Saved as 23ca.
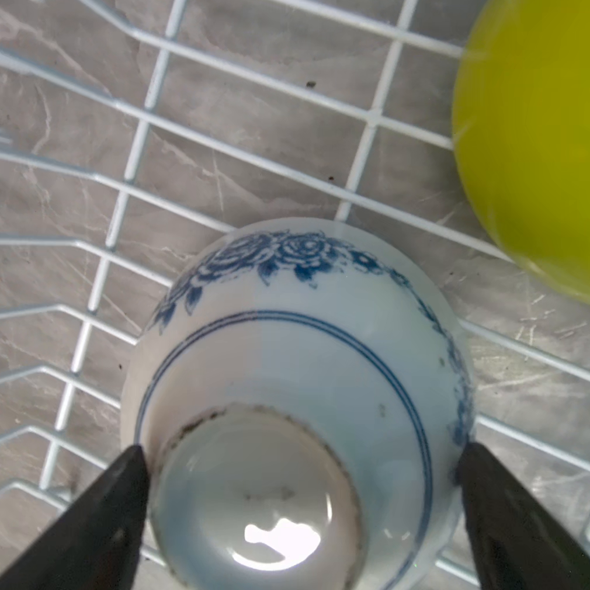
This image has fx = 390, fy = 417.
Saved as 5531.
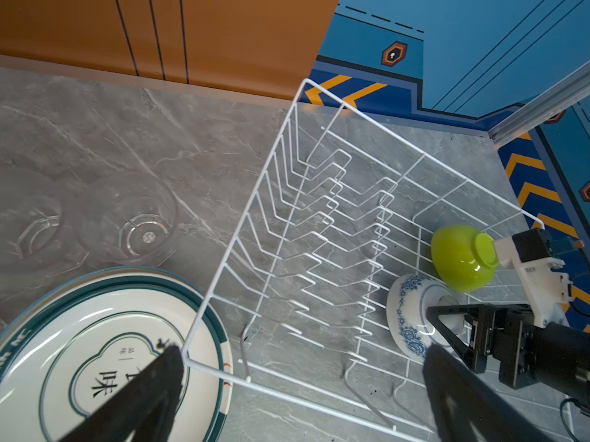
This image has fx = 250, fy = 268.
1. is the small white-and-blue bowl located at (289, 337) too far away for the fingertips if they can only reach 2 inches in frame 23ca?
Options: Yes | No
No
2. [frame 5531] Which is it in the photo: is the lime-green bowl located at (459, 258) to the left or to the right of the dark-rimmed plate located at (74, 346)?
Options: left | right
right
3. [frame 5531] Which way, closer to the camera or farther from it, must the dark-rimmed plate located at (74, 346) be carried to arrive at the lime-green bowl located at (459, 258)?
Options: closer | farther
farther
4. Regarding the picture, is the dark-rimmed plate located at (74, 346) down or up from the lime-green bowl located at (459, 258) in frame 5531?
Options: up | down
down
